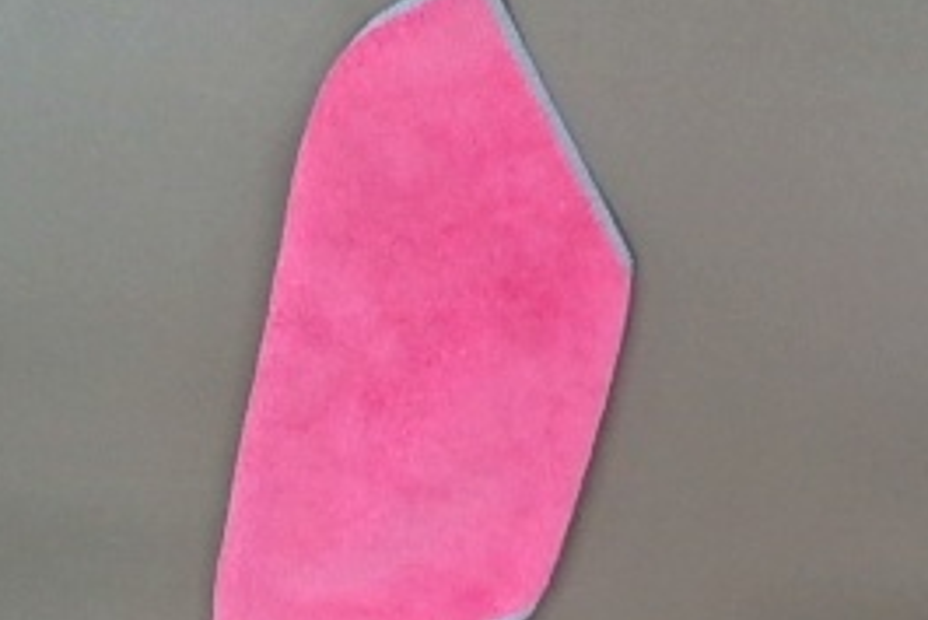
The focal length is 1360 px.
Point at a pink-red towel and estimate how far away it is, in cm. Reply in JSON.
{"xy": [446, 310], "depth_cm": 54.0}
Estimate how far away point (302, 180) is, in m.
0.532
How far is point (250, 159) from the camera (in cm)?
53.3
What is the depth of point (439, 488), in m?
0.555
